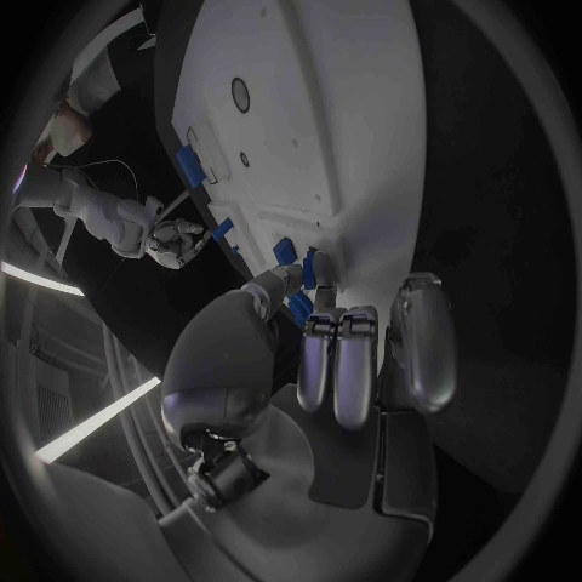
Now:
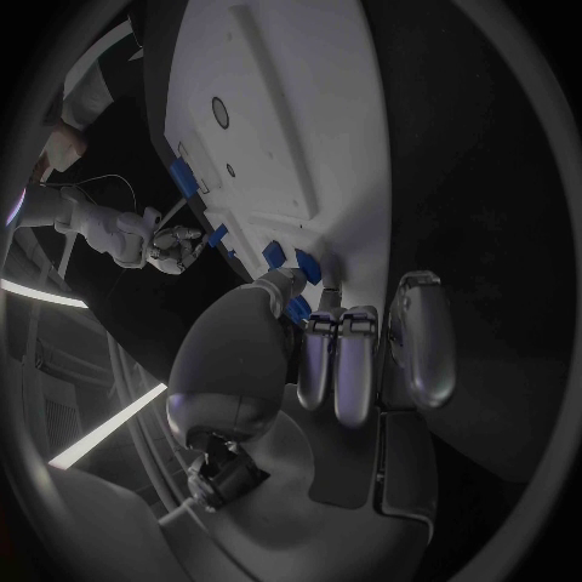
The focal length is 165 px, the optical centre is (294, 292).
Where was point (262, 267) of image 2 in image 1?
[267, 265]
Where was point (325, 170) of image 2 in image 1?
[354, 166]
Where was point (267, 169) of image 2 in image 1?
[289, 158]
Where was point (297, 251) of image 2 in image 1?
[310, 249]
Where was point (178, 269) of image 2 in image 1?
[177, 264]
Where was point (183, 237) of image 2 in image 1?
[184, 231]
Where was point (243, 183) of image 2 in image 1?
[256, 174]
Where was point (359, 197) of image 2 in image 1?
[388, 197]
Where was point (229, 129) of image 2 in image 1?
[249, 113]
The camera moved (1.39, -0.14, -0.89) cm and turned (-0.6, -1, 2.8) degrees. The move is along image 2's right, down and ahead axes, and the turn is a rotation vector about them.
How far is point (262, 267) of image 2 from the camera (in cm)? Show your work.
In image 1: (267, 265)
Lens distortion: small
Without the rotation = (267, 265) rotated by (0.6, 1, -2.8) degrees = (269, 265)
Parallax in x = 269 - 262 = 7 px, too small to triangulate
Depth ≈ 30.2 cm
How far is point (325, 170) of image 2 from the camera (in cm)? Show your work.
In image 1: (354, 166)
Lens distortion: too large to triangulate
Depth ≈ 8.5 cm
